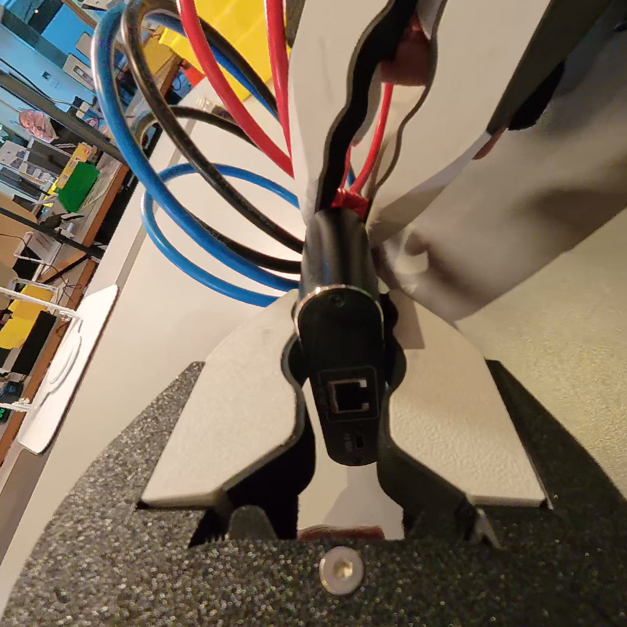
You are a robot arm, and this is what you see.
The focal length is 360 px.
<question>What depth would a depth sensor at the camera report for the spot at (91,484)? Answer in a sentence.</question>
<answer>The range from the camera to the spot at (91,484) is 67 mm.</answer>
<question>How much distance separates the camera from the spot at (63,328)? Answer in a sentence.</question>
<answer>From the look of it, the spot at (63,328) is 1551 mm from the camera.</answer>
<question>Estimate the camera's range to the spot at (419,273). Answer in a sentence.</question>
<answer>The range from the camera to the spot at (419,273) is 177 mm.</answer>
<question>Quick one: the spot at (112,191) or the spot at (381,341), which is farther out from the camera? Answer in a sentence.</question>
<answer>Looking at the spot at (381,341) and the spot at (112,191), the one further back is the spot at (112,191).</answer>
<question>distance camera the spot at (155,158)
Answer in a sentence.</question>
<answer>The depth of the spot at (155,158) is 730 mm.</answer>
